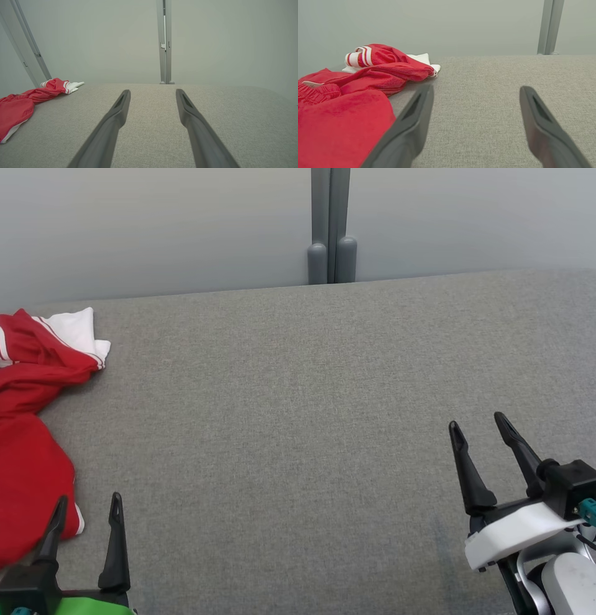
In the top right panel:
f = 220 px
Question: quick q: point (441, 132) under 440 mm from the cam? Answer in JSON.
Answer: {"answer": true}

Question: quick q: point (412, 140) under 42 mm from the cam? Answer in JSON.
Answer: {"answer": false}

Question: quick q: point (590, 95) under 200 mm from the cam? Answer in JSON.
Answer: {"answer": false}

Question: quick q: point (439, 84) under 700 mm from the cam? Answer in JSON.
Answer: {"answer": true}

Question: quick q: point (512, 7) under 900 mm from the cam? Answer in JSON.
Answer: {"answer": true}

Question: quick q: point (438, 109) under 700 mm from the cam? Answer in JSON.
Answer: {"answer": true}

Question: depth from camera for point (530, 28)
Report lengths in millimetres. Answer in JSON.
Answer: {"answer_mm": 713}

